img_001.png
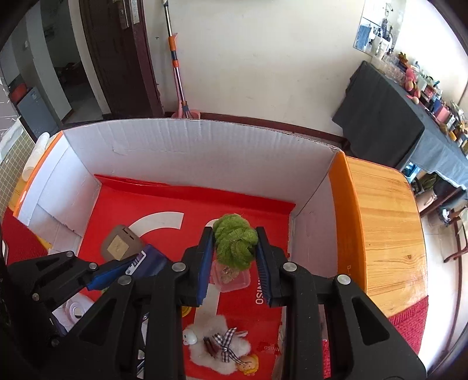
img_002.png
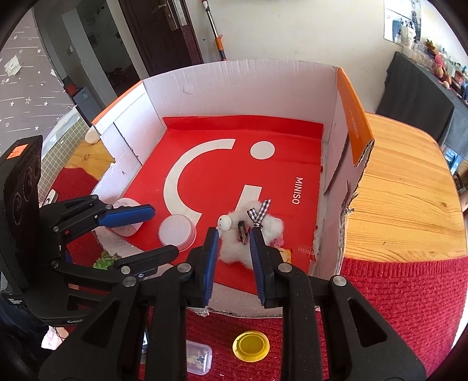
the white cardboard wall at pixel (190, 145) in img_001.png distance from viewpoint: 14 centimetres
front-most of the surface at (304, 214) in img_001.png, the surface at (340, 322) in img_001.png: the surface at (340, 322) in img_001.png
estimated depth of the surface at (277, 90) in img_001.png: 107 centimetres
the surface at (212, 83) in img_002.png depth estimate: 21 centimetres
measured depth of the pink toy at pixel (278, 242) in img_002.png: 14 centimetres
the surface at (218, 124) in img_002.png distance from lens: 26 centimetres
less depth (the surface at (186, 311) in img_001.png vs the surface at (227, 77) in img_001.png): the surface at (186, 311) in img_001.png
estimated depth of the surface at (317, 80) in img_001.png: 93 centimetres
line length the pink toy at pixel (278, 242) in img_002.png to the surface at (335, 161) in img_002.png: 10 centimetres
